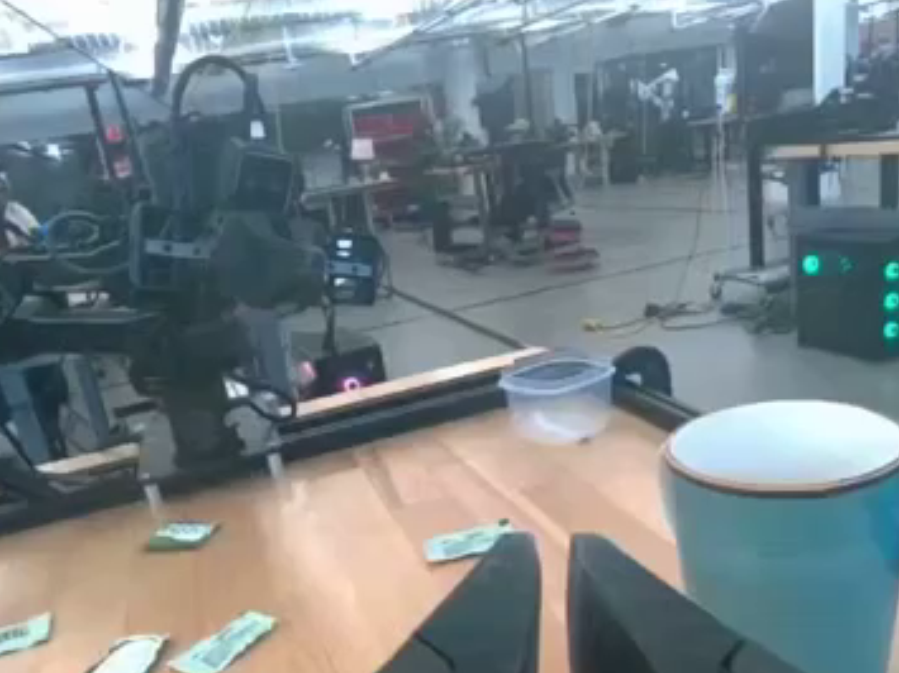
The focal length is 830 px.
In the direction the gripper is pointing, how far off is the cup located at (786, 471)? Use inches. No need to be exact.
7
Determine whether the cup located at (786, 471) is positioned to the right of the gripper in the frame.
Yes
